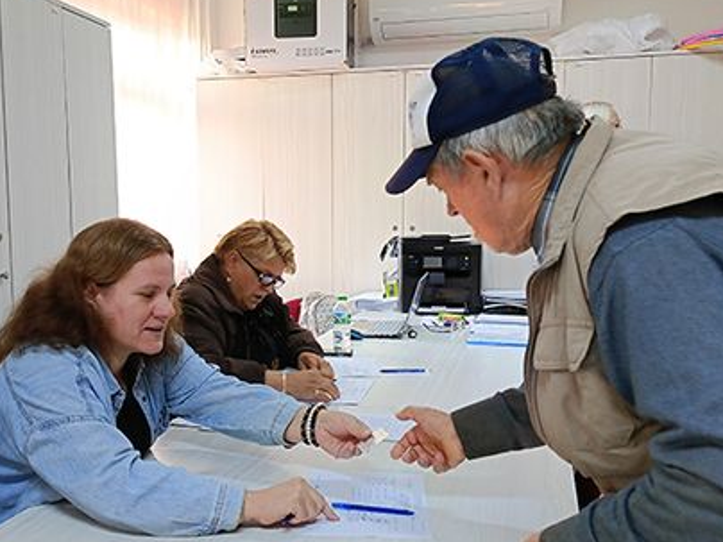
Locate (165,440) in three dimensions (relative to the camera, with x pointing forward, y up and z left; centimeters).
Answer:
(185, -38, 44)

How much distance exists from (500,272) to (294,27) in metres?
1.77

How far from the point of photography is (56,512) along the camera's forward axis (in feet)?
4.60

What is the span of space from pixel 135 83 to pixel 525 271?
7.67 ft

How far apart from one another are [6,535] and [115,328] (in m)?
0.45

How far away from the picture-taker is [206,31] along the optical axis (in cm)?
505

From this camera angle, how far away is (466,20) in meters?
4.63

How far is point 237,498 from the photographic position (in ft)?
4.34

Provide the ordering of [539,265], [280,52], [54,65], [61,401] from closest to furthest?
1. [539,265]
2. [61,401]
3. [54,65]
4. [280,52]

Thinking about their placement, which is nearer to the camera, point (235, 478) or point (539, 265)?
point (539, 265)

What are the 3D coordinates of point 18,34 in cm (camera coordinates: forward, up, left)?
(286, 83, 120)

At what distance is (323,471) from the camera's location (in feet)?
5.38

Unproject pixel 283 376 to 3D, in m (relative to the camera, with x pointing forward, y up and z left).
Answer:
(2.32, -0.30, 0.22)

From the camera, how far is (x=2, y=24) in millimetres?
2774

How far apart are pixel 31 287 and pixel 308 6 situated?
332cm

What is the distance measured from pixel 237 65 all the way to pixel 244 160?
545mm

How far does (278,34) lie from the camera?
4.61 meters

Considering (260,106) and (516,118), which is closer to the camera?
(516,118)

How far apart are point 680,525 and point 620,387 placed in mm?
150

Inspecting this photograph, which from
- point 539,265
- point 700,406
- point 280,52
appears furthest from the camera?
point 280,52

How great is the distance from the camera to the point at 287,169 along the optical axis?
4.80 metres

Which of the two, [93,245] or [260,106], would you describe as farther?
[260,106]

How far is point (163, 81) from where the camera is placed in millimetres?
4736
